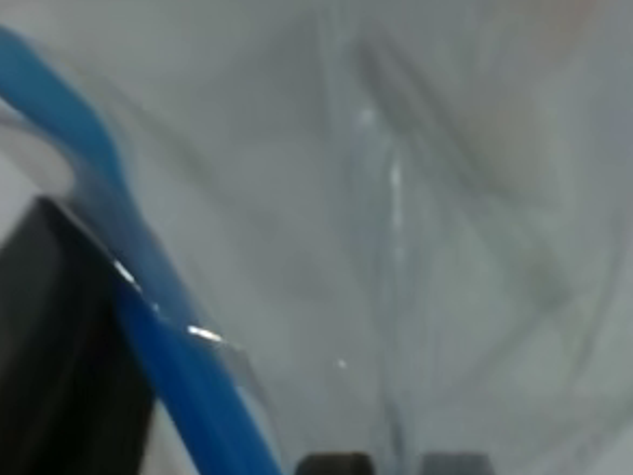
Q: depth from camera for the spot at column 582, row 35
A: around 258 millimetres
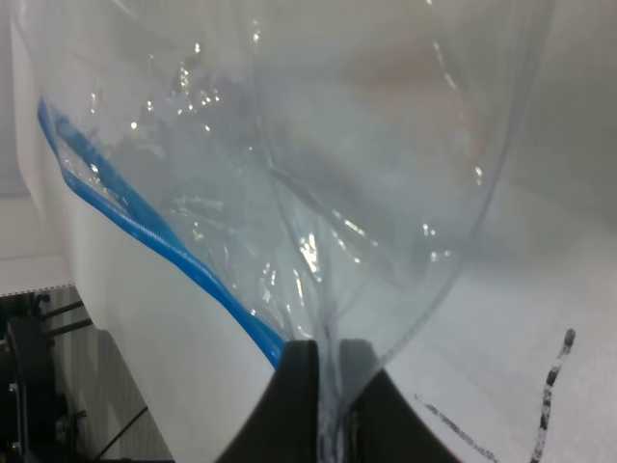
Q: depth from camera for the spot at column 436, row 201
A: around 175 millimetres
